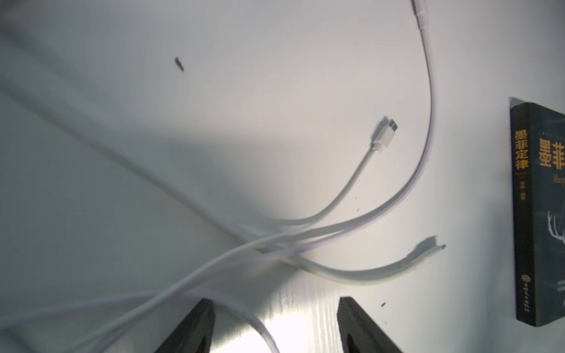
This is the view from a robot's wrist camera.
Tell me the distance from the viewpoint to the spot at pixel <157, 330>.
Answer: Its depth is about 8.5 cm.
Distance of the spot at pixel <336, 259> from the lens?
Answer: I'd say 12.2 cm.
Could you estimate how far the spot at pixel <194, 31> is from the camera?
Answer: The depth is 9.6 cm.
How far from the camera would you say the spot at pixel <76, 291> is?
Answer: 7.6 cm or so.
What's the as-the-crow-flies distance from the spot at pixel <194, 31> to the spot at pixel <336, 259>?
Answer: 13.9 cm
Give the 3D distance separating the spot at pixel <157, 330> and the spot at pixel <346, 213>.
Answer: About 11.3 cm.
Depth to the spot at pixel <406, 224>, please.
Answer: Its depth is about 14.7 cm.
